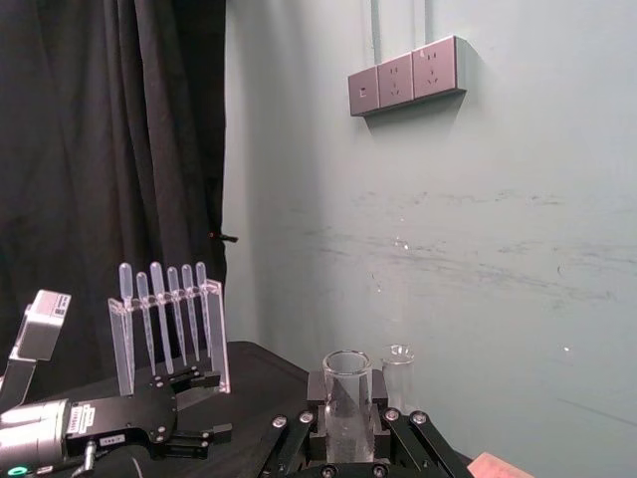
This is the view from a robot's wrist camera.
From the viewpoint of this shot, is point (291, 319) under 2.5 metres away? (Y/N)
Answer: Y
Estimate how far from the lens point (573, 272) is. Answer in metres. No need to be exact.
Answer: 0.61
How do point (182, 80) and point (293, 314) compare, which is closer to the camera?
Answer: point (182, 80)
